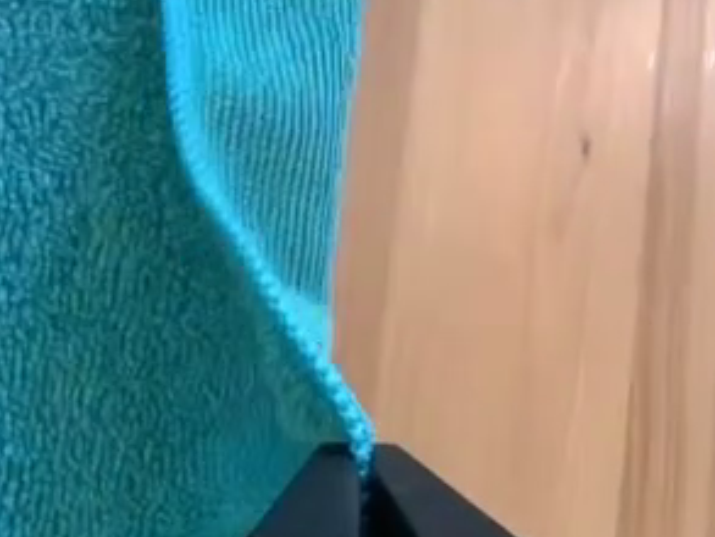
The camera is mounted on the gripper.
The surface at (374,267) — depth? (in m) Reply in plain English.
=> The distance between the lens and the surface at (374,267) is 0.184 metres.
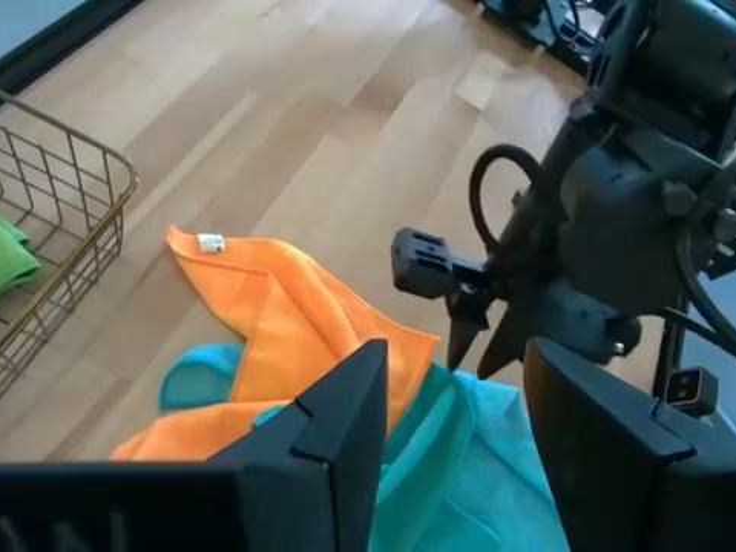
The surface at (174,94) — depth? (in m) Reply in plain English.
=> The distance between the lens and the surface at (174,94) is 0.519 metres.
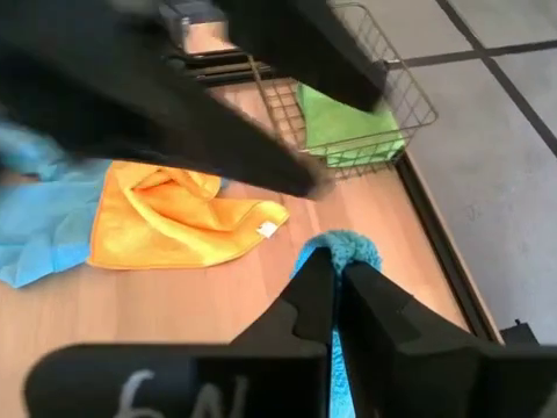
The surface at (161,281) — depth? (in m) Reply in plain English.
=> The distance between the lens and the surface at (161,281) is 0.504 metres.
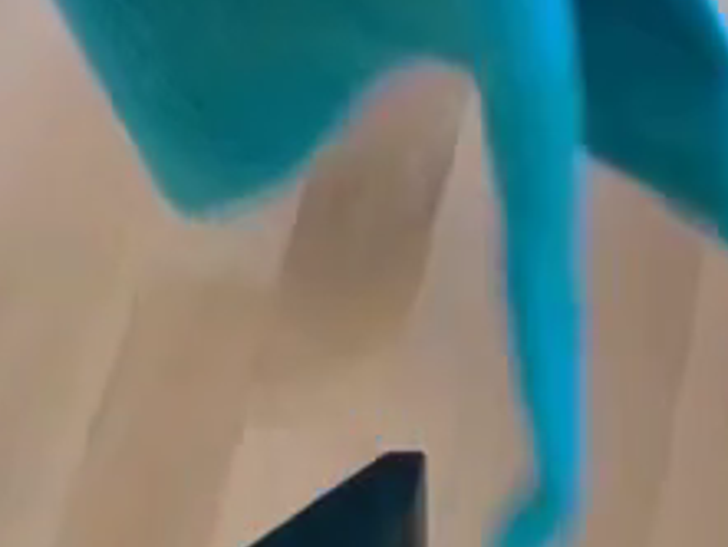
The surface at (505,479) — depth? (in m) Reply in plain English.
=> The distance between the lens and the surface at (505,479) is 0.345 metres.
